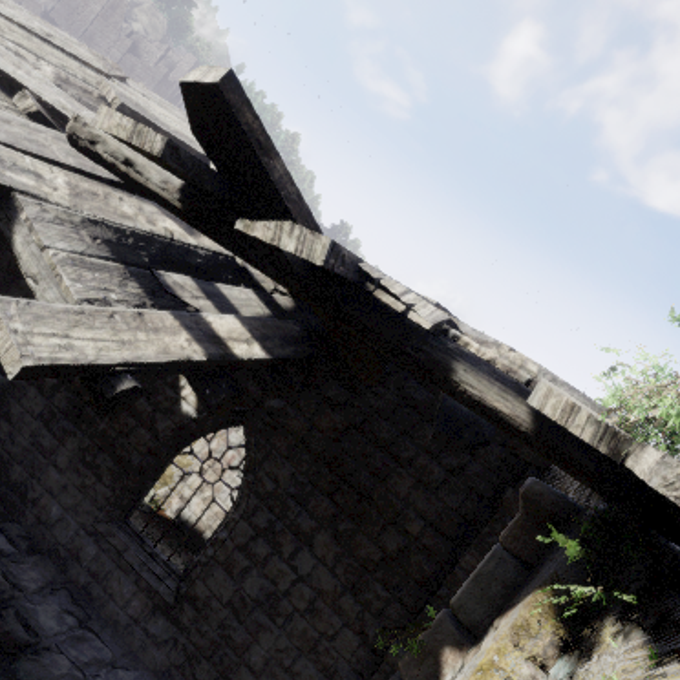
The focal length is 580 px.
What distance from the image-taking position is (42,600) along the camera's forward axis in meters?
9.70

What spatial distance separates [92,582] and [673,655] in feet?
33.1

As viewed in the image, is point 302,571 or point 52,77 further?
point 302,571

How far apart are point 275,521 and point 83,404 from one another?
14.1 feet

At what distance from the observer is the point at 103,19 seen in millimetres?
67799

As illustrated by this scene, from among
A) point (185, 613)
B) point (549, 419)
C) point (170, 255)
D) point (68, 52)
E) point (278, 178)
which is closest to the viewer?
point (549, 419)

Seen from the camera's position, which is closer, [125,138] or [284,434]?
[125,138]

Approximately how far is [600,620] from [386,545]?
6034 millimetres

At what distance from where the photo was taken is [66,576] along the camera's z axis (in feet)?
34.6

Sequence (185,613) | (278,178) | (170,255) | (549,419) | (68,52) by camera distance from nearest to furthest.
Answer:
1. (549,419)
2. (278,178)
3. (170,255)
4. (68,52)
5. (185,613)

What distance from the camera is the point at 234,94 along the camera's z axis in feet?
10.9

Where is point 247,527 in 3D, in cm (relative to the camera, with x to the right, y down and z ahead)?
(-154, 316, 1001)

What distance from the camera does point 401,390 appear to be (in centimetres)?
961

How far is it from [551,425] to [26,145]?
495 centimetres

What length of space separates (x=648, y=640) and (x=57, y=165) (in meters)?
5.84

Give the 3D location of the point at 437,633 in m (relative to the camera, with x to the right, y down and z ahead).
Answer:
(0.78, 2.31, 4.66)

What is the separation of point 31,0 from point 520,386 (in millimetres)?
71807

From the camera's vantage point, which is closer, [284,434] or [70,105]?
[70,105]

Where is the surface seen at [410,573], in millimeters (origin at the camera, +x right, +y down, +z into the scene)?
(1116, 3634, 9199)

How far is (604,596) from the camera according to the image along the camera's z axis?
3.50 meters

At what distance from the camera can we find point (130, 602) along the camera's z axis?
33.7ft

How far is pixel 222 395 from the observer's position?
5.17 meters

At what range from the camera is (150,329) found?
4.71 metres
